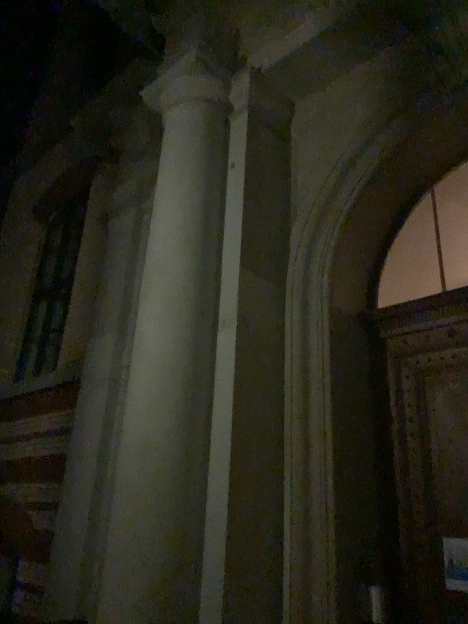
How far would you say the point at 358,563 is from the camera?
3.45 m

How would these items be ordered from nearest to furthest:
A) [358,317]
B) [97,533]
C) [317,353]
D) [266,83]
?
[97,533]
[317,353]
[358,317]
[266,83]

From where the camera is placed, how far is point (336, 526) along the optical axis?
135 inches

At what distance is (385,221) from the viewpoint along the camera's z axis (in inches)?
170

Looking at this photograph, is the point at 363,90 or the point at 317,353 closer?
the point at 317,353

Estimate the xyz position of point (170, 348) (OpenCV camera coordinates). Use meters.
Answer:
(-0.42, 0.29, 3.49)

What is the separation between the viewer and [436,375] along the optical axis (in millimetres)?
3736

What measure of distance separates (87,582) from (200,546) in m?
0.67

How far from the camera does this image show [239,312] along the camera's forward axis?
3.70 m

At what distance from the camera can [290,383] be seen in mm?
3746

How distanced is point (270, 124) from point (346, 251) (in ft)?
4.69

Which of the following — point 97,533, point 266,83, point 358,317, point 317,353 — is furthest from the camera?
point 266,83

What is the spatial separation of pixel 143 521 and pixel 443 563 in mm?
1908

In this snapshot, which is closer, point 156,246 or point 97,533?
point 97,533

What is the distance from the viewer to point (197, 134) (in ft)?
14.1

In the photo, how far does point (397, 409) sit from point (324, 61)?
2.89m

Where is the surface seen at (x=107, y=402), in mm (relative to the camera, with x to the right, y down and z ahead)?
(-854, 656, 3547)

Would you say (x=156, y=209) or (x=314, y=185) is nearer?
(x=156, y=209)

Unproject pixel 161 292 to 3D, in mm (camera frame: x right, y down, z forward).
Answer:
(-503, -91, 3646)

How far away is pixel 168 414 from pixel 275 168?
238cm

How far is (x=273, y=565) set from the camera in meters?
3.38

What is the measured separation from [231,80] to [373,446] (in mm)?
3184

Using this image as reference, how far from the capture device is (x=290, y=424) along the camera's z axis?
363cm
